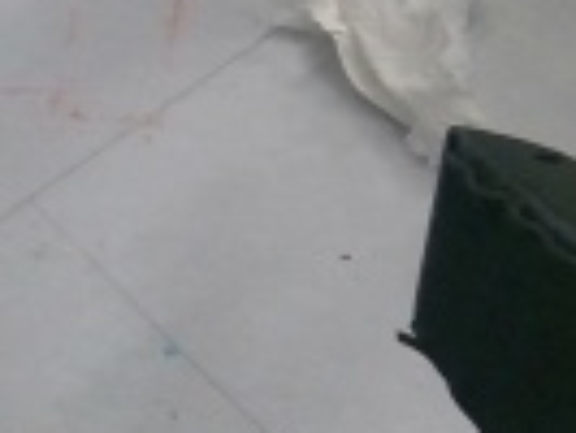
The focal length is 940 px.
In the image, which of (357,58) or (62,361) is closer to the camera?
(62,361)

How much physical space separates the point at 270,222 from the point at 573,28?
91 millimetres

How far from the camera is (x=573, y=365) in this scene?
0.092m

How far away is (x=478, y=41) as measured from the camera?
22.6cm

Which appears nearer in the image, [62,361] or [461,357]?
[461,357]

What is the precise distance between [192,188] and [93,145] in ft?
0.074

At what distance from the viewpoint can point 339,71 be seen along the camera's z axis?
0.214 m

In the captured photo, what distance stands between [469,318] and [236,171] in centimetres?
9.3

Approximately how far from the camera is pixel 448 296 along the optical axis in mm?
112

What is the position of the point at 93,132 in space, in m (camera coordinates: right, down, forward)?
(-0.041, -0.018, 0.193)

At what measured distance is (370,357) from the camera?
0.175 m

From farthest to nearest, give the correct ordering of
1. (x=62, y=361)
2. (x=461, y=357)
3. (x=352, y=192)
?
(x=352, y=192), (x=62, y=361), (x=461, y=357)

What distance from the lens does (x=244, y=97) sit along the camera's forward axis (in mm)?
205

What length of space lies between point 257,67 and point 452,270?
0.110 metres

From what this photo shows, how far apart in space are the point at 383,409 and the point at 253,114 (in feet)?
0.225

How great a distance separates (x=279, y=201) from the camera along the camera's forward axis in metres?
0.191

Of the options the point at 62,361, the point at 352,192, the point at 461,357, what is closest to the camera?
the point at 461,357

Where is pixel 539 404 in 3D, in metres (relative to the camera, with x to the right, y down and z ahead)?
(0.024, 0.018, 0.097)

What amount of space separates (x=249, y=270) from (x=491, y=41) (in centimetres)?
8.4

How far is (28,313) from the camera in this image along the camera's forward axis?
0.546 ft

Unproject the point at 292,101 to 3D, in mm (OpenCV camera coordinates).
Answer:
(0, -24, 206)

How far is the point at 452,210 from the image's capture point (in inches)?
4.33
